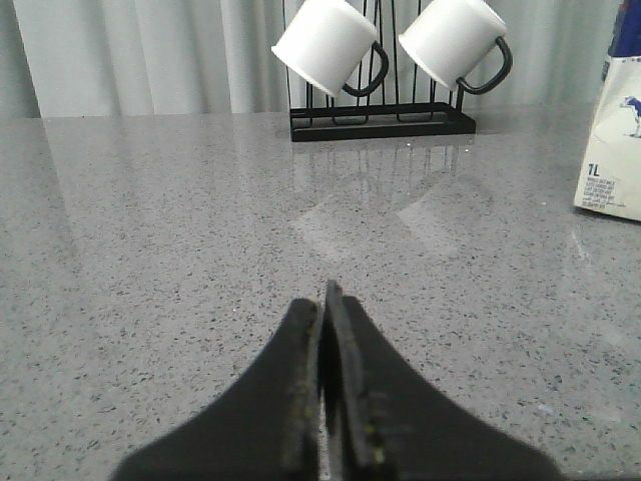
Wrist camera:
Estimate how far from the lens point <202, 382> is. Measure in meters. approximately 0.222 m
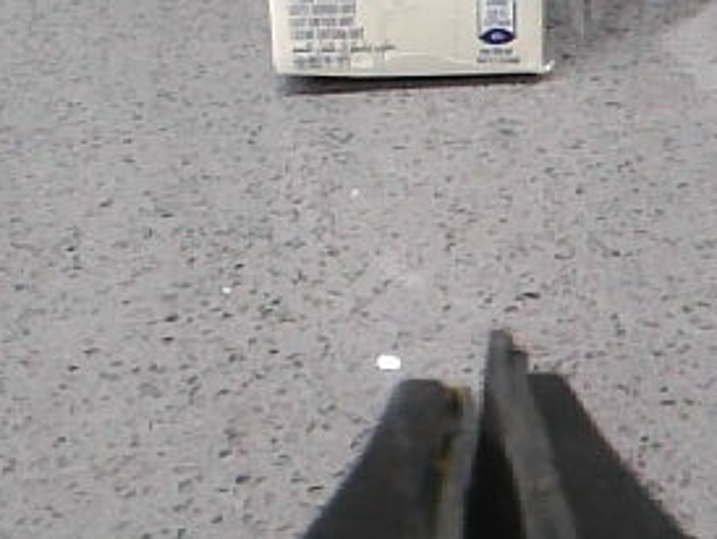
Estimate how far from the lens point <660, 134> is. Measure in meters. approximately 0.312 m
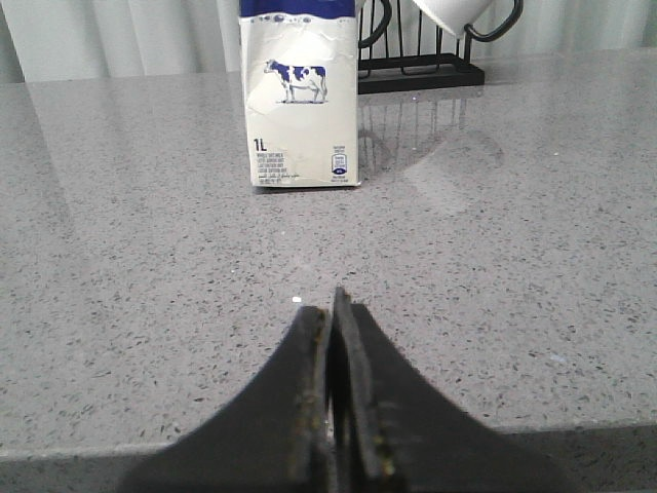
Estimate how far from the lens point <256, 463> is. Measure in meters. approximately 0.060 m
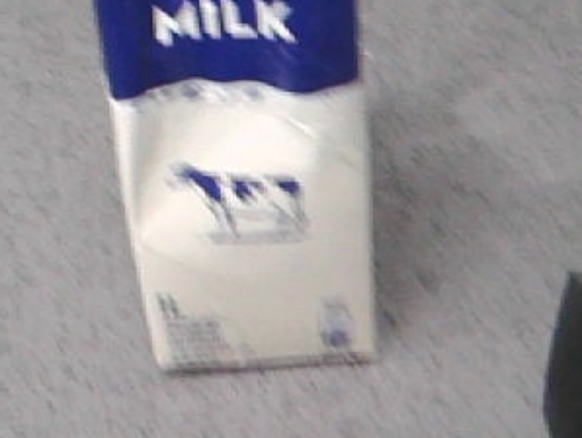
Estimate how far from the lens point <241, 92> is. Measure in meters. approximately 0.254 m
